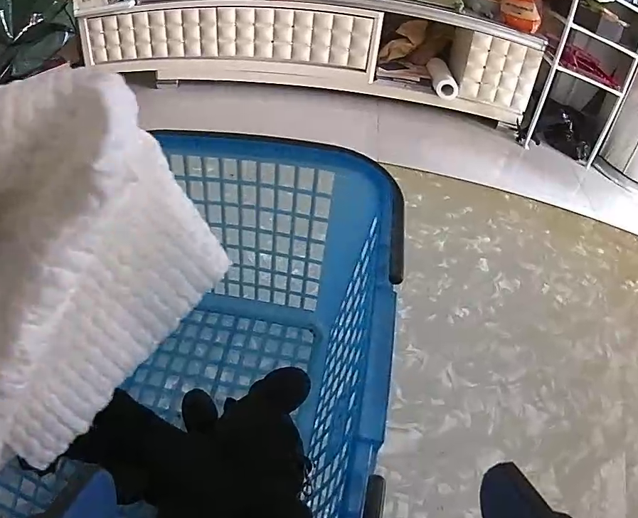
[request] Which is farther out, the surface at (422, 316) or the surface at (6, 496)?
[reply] the surface at (422, 316)
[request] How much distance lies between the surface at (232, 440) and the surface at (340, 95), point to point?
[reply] approximately 160.8 cm
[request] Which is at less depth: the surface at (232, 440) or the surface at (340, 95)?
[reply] the surface at (232, 440)
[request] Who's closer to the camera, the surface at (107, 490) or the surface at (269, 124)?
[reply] the surface at (107, 490)
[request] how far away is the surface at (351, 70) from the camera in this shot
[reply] approximately 153.0 cm
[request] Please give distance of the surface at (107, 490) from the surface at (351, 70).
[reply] approximately 164.2 cm
